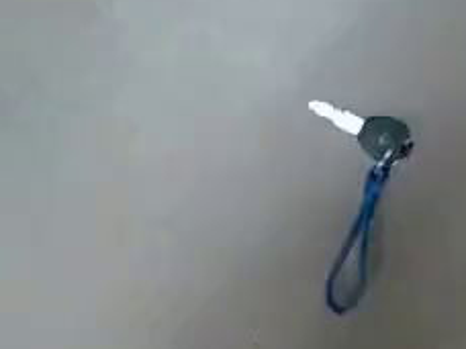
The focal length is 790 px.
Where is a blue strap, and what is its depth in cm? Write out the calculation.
Pixel: (358, 235)
Endpoints: (339, 314), (377, 161)
Size in the image = sqrt((377 - 339)^2 + (314 - 161)^2) = 158 px
Actual size ≈ 10.1 cm
Depth = focal length * actual size / size in the image = 790 * 10.1 / 158 = 50.5 cm
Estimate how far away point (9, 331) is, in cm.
50.3
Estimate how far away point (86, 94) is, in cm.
47.1
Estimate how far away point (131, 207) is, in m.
0.488
